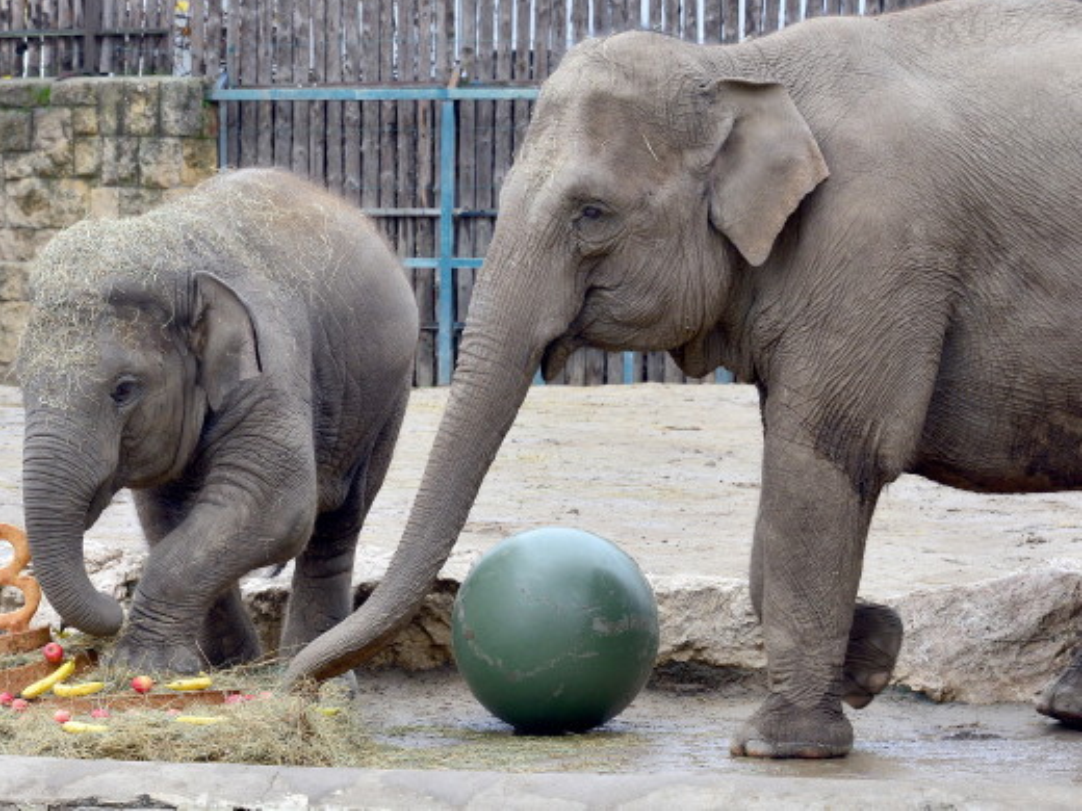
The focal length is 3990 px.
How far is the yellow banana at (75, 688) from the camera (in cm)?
1068.1
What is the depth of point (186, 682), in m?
10.638
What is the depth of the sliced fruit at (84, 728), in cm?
1003.4
